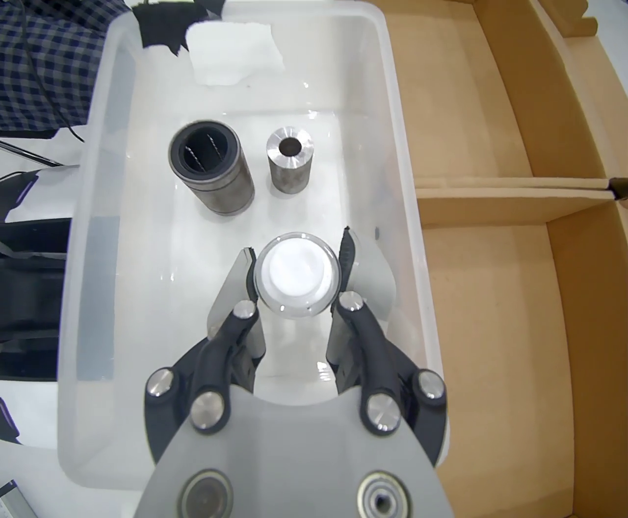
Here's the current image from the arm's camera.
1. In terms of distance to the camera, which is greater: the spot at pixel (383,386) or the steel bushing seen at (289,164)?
steel bushing seen at (289,164)
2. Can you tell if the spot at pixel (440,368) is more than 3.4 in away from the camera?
yep
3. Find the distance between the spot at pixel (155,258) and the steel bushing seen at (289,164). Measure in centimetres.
14.8
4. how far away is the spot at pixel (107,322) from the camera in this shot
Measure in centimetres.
14.2
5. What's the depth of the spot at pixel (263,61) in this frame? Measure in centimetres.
19.2
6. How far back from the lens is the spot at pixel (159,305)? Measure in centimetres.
21.0
